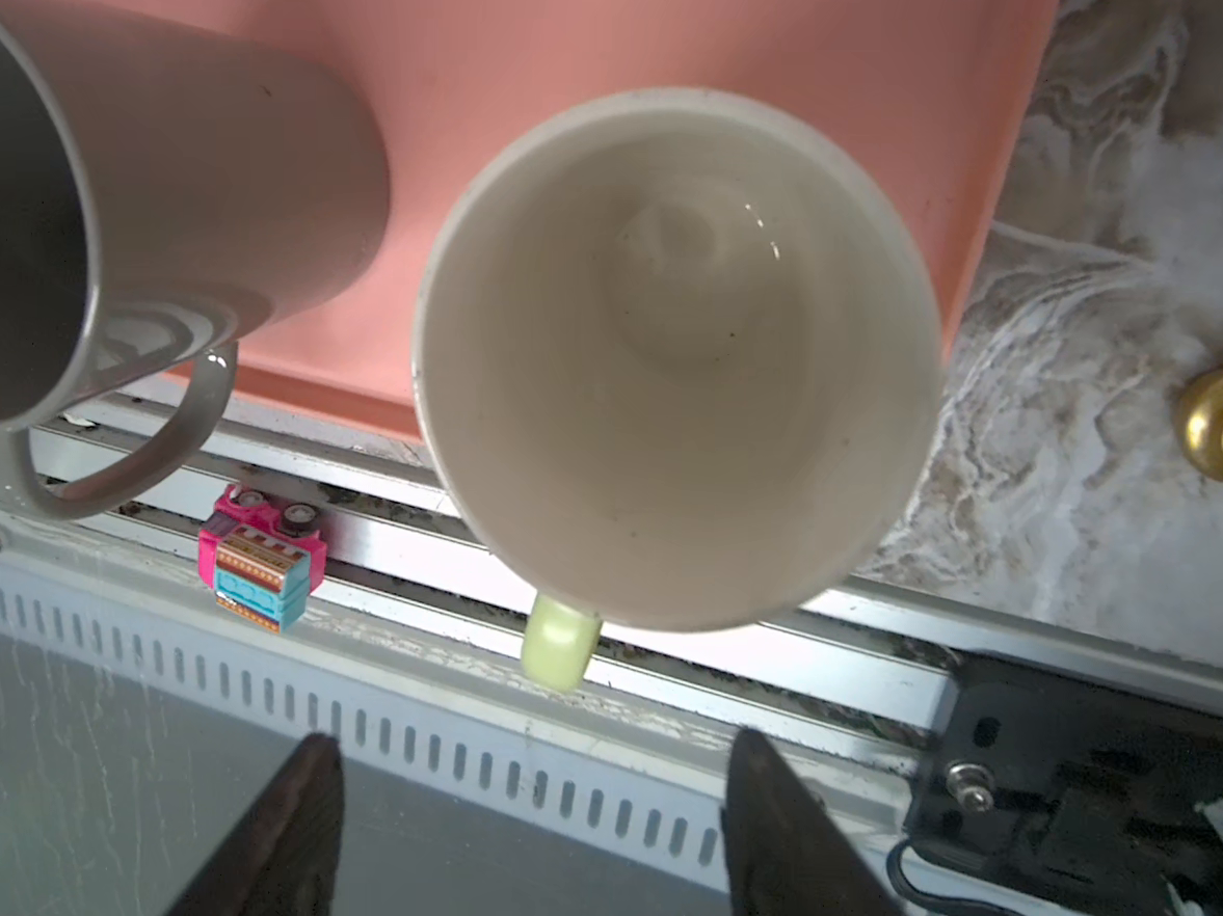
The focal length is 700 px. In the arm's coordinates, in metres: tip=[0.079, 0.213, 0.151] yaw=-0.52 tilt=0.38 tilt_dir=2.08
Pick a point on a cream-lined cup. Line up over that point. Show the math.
Cream-lined cup: pixel (718, 308)
Spot straight below the gripper: (666, 420)
Offset right in the picture ~ 0.014 m
Offset up in the picture ~ 0.037 m
Picture right, in the arm's axes = (cos(yaw), sin(yaw)) = (cos(-0.52), sin(-0.52)) = (0.868, -0.497)
Picture up, in the arm's axes = (-sin(yaw), cos(yaw)) = (0.497, 0.868)
Move = offset right * picture right + offset up * picture up = 0.014 * (0.868, -0.497) + 0.037 * (0.497, 0.868) = (0.031, 0.025) m
Goal = tip + move = (0.079, 0.213) + (0.031, 0.025) = (0.110, 0.238) m
Length of the move = sqrt(0.031**2 + 0.025**2) = 0.040 m
Lined up before moving (within 0.02 m)? 0.040 >= 0.02, so no
